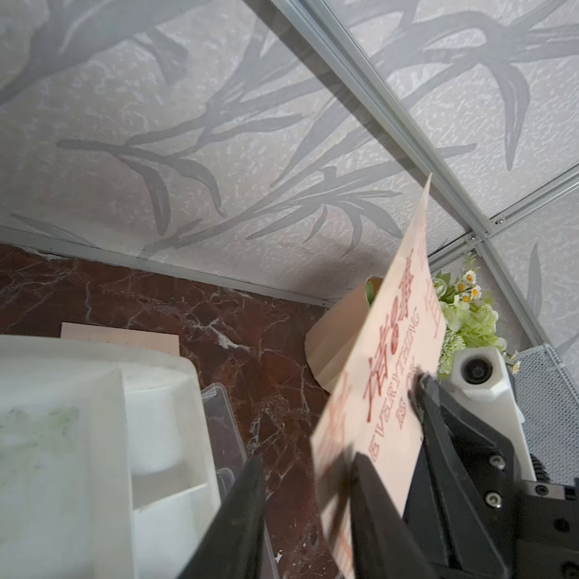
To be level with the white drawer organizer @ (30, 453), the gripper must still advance 2 inches.
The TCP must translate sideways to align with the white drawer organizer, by 5 inches to the left.
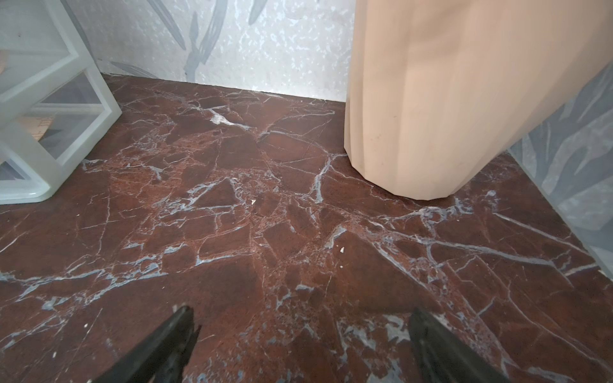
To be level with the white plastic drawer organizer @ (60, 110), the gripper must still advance 10 inches.
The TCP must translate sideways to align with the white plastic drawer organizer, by 14 inches to the left.
